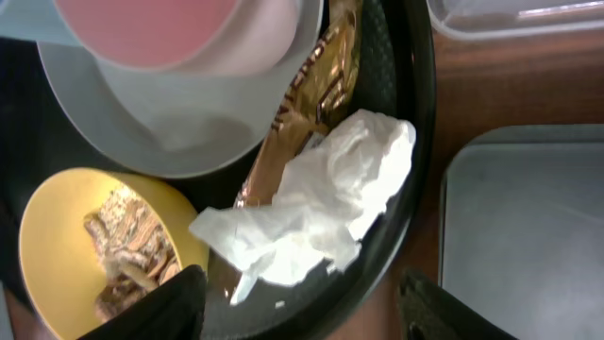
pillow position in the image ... no pillow in this image
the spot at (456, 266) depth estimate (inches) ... 6.5
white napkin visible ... yes
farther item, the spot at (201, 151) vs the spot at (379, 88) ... spot at (201, 151)
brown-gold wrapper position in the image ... (302, 124)
